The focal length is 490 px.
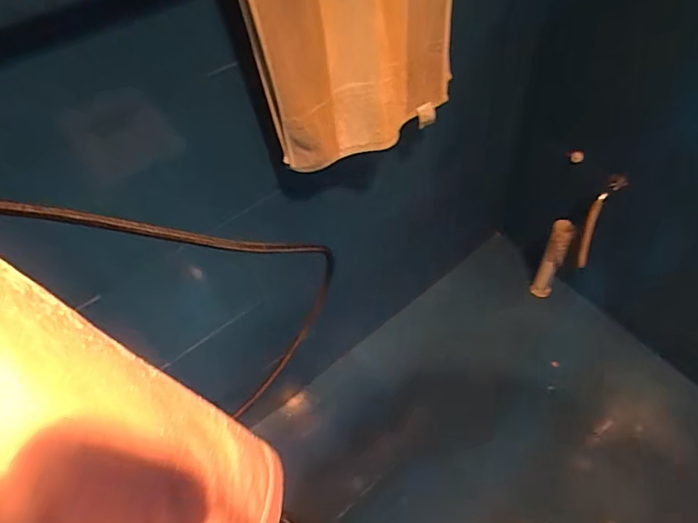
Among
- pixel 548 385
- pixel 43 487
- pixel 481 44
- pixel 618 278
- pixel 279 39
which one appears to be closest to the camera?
pixel 43 487

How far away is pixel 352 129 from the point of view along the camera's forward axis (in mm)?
759

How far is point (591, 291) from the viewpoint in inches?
67.00

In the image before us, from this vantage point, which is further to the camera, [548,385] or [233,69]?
[548,385]

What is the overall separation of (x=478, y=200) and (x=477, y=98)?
0.41 metres

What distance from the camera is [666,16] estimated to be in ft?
2.74

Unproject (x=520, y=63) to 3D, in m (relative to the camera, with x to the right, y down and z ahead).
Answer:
(0.385, -0.443, 1.040)

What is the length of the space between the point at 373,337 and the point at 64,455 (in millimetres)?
1271

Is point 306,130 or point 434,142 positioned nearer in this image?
point 306,130

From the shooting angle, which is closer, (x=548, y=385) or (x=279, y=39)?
(x=279, y=39)

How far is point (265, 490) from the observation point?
0.28 m

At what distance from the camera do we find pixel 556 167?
4.394ft

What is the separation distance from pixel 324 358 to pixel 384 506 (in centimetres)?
41.8

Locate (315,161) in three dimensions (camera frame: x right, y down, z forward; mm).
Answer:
(-49, -158, 777)

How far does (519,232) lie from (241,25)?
1189 mm

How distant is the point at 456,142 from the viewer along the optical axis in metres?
1.34

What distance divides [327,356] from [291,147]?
0.80m

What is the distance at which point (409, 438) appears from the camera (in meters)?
1.32

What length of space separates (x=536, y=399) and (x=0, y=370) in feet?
4.49

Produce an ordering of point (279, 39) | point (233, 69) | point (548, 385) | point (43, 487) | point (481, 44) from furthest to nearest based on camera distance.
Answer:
1. point (548, 385)
2. point (481, 44)
3. point (233, 69)
4. point (279, 39)
5. point (43, 487)

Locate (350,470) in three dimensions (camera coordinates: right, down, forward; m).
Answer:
(0.010, 0.566, 1.328)

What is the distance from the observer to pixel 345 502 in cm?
128.7

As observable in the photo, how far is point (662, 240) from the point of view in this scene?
1461 mm
